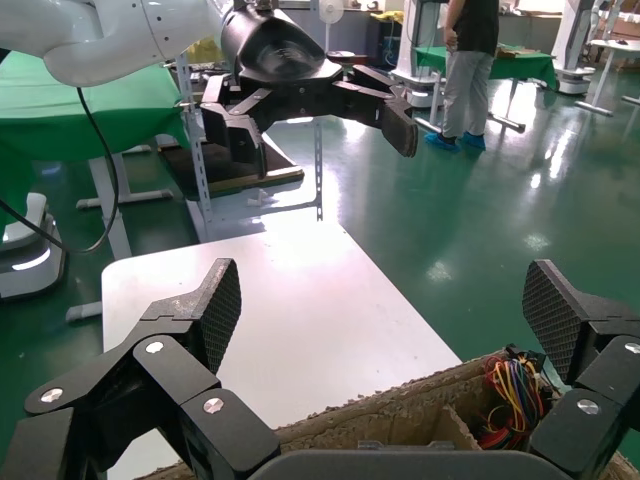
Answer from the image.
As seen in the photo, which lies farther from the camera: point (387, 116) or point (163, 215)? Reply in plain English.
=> That's point (163, 215).
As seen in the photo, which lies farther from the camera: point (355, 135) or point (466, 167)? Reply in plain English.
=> That's point (355, 135).
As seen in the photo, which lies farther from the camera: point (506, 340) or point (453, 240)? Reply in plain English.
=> That's point (453, 240).
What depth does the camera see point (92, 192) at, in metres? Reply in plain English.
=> I'd say 2.66 metres.
